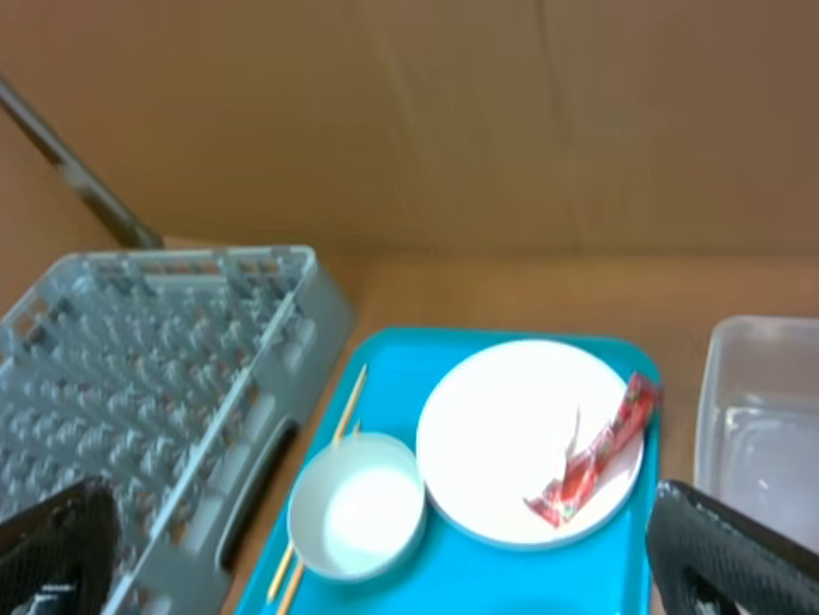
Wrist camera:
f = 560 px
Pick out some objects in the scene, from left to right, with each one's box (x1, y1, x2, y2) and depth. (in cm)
1. blue tray: [237, 328, 659, 615], 39.1 cm
2. white bowl: [287, 434, 425, 581], 49.3 cm
3. white plate: [416, 340, 643, 548], 49.6 cm
4. red candy wrapper: [526, 372, 662, 528], 42.4 cm

